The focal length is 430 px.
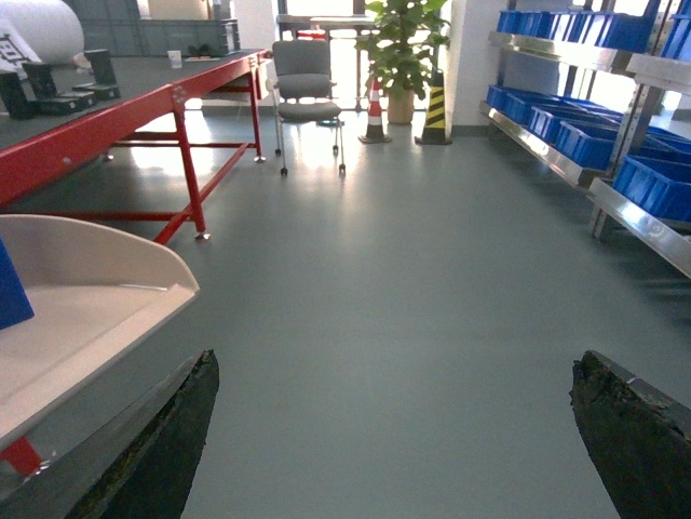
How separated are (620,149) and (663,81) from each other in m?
0.568

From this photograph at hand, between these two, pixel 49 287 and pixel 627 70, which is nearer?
pixel 49 287

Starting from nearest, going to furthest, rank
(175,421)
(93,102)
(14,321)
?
(175,421) → (14,321) → (93,102)

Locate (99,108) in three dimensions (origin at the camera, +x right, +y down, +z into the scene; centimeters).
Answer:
(-86.8, -55.0, 146.7)

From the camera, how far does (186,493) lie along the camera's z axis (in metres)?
0.087

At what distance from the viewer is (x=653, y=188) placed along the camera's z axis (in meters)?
1.792

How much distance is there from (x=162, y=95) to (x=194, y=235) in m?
0.819

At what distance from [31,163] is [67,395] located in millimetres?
1174

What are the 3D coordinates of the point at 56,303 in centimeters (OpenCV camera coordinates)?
(-21.8, 2.5, 31.5)

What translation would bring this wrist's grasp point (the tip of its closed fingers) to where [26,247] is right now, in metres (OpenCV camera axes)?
(-0.261, -0.040, 0.229)

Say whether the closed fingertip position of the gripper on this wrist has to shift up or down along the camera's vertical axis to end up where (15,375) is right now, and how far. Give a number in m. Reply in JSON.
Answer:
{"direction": "down", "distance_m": 0.040}

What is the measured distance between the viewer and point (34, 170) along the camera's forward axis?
1.140 meters

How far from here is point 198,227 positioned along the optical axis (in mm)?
2361

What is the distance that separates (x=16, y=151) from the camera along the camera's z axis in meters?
1.083

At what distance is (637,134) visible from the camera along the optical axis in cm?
210.8

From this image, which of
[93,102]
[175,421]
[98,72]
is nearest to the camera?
[175,421]

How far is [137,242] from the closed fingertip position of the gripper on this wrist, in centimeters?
28.9

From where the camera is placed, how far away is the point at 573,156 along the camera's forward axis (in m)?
2.408

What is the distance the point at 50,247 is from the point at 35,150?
1063 millimetres

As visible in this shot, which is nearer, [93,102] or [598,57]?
[93,102]

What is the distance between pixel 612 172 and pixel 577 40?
0.807m

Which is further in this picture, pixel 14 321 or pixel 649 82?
pixel 649 82

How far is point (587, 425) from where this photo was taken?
0.092 m

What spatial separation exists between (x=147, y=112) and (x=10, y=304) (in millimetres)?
1682

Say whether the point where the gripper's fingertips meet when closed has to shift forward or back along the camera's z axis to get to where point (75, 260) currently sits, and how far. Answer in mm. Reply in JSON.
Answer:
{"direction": "forward", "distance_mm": 231}

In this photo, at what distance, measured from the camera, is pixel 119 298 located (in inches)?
12.53

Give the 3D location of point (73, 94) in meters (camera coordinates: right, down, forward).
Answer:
(-0.962, -0.602, 1.475)
